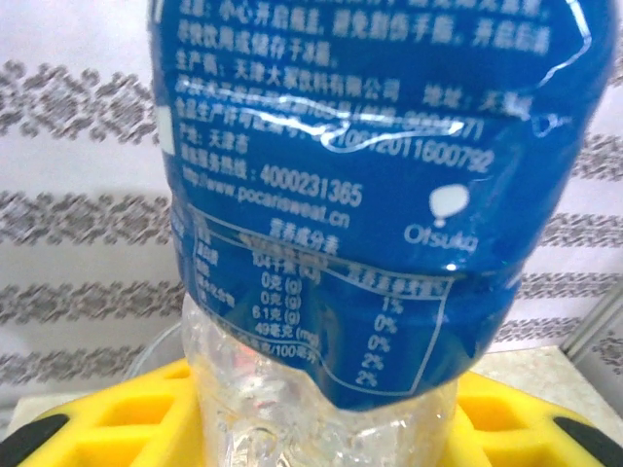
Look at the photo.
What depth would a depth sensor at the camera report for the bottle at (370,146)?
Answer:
~5.0 cm
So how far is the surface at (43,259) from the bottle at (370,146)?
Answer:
~52.3 cm
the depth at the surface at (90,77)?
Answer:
~35.6 cm
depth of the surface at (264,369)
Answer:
~6.4 cm
